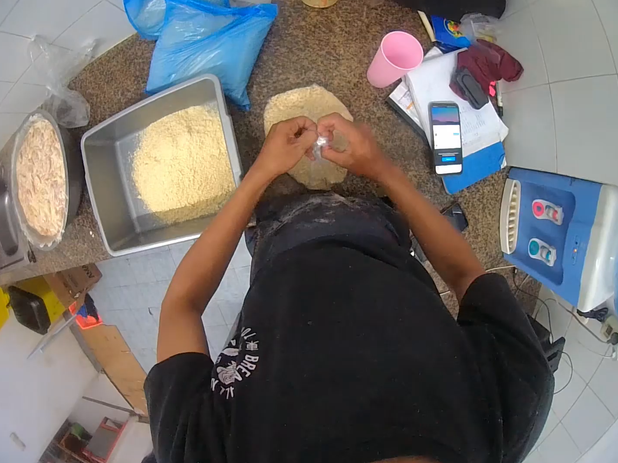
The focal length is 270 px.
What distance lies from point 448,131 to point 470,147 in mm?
77

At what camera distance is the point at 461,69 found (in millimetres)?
450

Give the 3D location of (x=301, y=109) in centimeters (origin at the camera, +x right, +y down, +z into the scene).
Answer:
(-1.4, -24.4, 49.6)

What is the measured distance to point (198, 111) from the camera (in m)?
0.530

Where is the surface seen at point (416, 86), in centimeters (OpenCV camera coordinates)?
(23.7, -31.3, 48.7)

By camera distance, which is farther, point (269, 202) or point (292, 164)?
point (269, 202)

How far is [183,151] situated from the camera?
0.527 meters

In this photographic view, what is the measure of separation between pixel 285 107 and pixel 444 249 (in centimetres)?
39.9

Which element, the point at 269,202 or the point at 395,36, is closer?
the point at 395,36

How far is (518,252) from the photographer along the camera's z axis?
1.952 feet

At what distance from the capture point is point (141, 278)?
5.213 ft

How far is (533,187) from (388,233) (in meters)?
0.451

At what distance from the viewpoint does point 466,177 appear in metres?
0.580

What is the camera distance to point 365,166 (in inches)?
17.11

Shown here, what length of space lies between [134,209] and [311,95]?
530 mm

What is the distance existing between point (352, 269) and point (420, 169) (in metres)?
0.389

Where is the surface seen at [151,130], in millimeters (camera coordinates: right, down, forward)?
(-386, -242, 537)

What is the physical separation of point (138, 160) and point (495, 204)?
95.9 cm

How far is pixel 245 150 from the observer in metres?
0.576

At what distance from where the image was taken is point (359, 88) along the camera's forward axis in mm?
532

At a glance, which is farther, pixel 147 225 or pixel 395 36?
pixel 147 225
